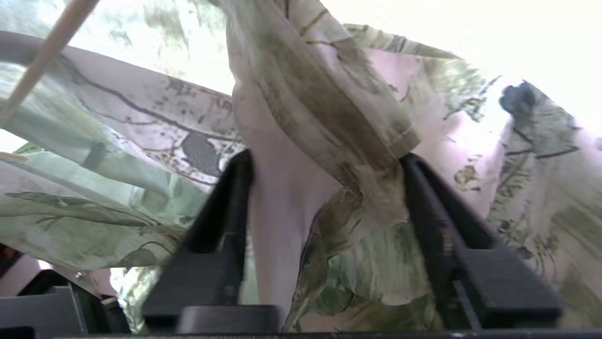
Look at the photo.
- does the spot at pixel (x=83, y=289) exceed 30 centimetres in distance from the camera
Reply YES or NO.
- YES
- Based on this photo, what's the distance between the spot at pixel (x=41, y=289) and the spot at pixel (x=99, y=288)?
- The 3D distance between the spot at pixel (x=41, y=289) and the spot at pixel (x=99, y=288) comes to 7.4 centimetres.
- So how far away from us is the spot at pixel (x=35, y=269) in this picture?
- The distance between the camera and the spot at pixel (x=35, y=269) comes out to 45.2 centimetres.
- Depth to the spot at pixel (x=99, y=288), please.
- The spot at pixel (x=99, y=288) is at a depth of 49.3 centimetres.
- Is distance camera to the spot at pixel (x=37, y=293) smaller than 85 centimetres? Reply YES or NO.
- YES
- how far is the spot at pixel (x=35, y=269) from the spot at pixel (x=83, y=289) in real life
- The Euclidean distance from the spot at pixel (x=83, y=289) to the spot at pixel (x=35, y=269) measures 7.2 centimetres.
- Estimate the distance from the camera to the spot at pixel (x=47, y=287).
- In this image, the depth of the spot at pixel (x=47, y=287) is roughly 44.6 centimetres.
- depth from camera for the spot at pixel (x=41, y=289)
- From the viewpoint of this photo, the spot at pixel (x=41, y=289) is 44.4 centimetres away.
